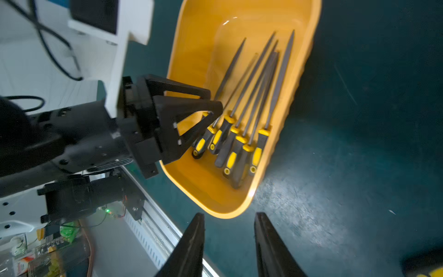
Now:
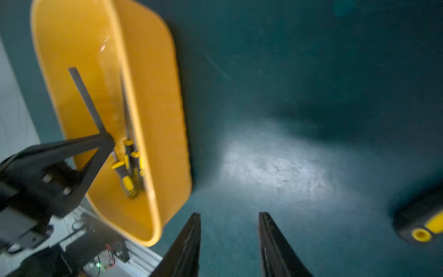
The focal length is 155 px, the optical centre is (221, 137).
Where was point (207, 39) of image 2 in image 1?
[347, 58]
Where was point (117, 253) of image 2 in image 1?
[133, 208]
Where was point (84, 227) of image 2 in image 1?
[109, 170]
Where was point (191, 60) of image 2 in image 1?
[318, 70]
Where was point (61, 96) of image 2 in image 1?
[180, 49]
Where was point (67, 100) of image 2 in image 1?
[182, 55]
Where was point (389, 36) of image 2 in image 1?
out of view
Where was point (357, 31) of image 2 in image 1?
out of view
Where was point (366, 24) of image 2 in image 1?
out of view
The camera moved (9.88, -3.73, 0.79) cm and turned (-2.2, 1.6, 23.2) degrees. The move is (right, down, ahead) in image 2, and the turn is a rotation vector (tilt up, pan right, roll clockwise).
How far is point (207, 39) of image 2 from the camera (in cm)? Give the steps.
In image 1: (347, 58)
Lens distortion: small, but non-square pixels can throw off triangulation
Depth ≈ 15.2 cm
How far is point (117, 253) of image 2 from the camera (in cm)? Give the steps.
In image 1: (133, 208)
Lens distortion: small, but non-square pixels can throw off triangulation
Depth ≈ 35.3 cm
